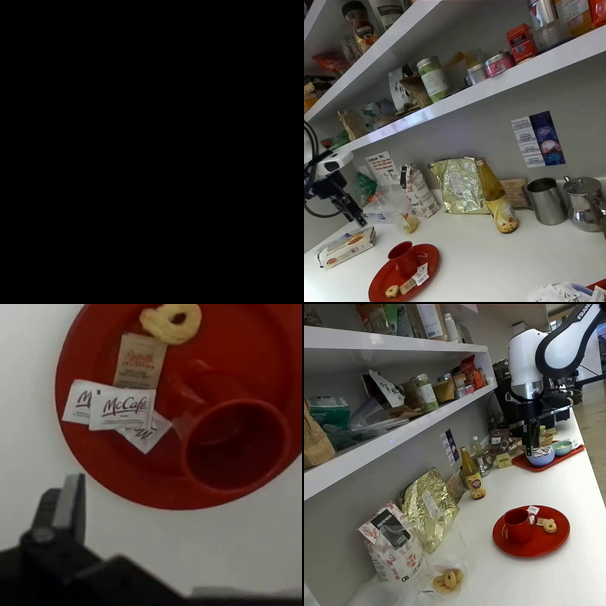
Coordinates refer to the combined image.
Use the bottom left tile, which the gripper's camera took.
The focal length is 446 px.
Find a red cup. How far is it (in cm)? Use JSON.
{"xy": [233, 436], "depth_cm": 45.3}
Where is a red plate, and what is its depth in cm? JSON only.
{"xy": [254, 327], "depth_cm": 40.4}
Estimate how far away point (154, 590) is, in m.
0.089
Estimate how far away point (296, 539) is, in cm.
52.1
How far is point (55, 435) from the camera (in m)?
0.443
